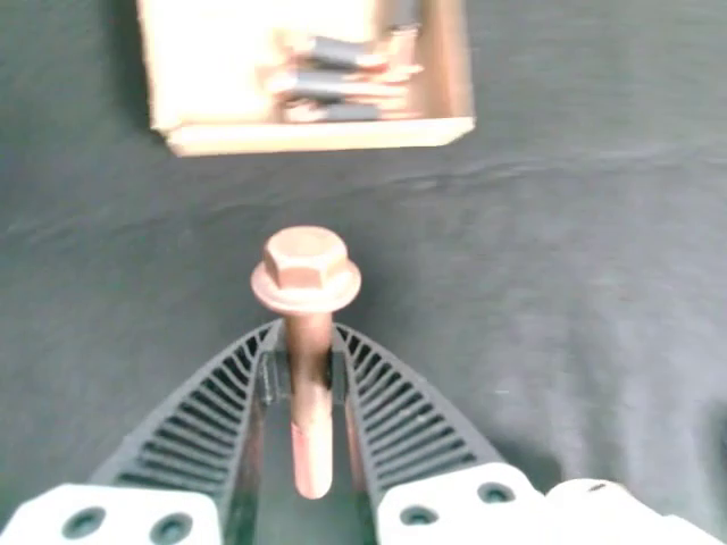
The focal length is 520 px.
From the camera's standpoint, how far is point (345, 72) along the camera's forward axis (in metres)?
0.300

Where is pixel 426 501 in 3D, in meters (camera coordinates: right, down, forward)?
(0.011, 0.034, 0.075)

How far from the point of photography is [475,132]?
319mm

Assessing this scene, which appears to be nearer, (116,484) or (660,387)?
(116,484)

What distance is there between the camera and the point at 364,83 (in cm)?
30.0

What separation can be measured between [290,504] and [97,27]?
28.7 centimetres

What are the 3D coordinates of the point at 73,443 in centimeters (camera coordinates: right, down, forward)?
(-14.7, 9.5, 27.5)

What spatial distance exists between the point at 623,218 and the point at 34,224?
1.136 ft

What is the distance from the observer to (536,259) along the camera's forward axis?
322 mm

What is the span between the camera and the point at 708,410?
33.4 cm

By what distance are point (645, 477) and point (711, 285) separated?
13.1 cm

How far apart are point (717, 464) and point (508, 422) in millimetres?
149

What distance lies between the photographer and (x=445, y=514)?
0.073 metres

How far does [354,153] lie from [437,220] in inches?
2.53

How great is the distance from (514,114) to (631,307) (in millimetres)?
143

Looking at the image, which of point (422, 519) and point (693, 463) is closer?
point (422, 519)

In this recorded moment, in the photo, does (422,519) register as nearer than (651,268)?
Yes

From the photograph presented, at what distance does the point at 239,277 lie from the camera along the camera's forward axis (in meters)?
0.293

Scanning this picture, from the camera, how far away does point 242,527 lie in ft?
0.282

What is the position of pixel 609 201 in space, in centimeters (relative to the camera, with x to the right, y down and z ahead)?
(16.5, -4.1, 33.1)

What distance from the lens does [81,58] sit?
0.284 metres
